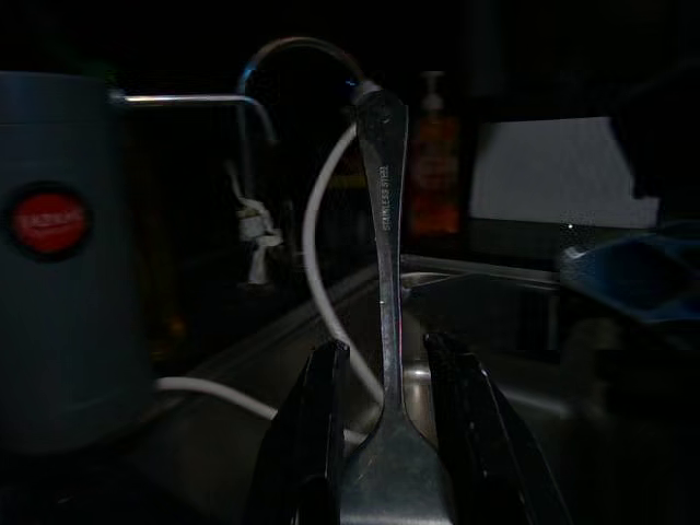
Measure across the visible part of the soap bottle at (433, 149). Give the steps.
Physical span ≈ 25.7 cm
Opposite edges: (433, 71), (433, 235)
Apparent span = 235 - 71 = 164 px
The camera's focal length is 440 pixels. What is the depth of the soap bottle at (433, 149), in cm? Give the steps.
Distance = focal length · physical span / apparent span = 440 · 25.7 / 164 = 69.0 cm
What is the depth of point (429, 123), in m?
0.69
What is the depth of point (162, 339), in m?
0.41
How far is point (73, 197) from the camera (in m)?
0.26
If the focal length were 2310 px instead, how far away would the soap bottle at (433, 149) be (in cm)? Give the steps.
Distance = focal length · physical span / apparent span = 2310 · 25.7 / 164 = 362.0 cm
